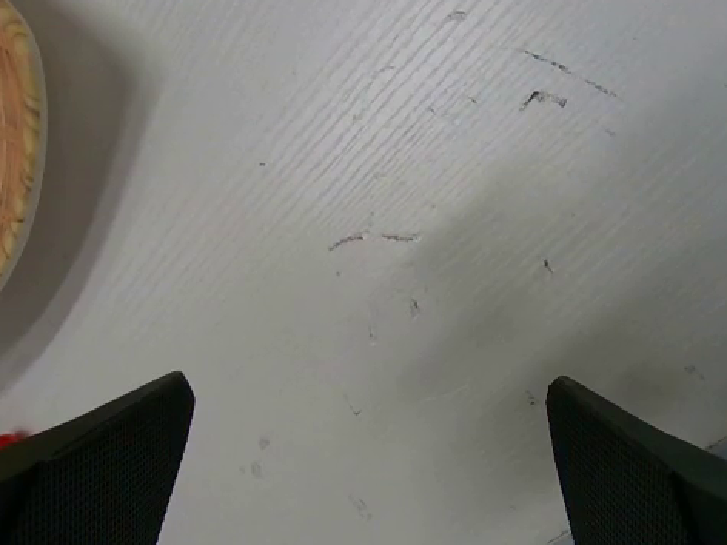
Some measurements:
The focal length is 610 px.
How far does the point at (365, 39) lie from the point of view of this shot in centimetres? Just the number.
21.6
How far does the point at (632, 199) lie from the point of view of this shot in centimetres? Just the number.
19.1
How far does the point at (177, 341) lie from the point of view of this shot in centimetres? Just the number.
27.7
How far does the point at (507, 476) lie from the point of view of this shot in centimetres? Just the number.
22.6
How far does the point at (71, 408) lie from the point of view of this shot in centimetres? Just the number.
31.4
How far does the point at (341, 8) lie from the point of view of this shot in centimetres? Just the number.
21.7
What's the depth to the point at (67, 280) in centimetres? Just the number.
29.6
